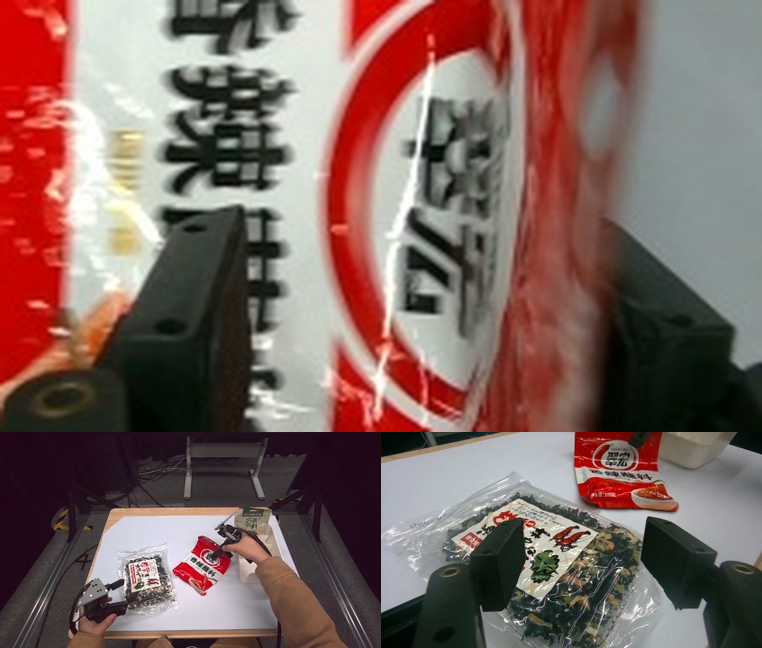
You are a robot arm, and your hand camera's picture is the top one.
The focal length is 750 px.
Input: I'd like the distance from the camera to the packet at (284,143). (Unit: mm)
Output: Approx. 152 mm.
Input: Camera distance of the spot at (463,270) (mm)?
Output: Approx. 136 mm.
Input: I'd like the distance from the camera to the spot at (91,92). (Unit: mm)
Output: Approx. 154 mm.
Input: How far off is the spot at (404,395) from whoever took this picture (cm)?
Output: Approx. 13.8 cm.
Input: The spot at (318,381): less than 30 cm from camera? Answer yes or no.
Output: Yes.
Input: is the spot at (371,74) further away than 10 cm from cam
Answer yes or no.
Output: Yes.
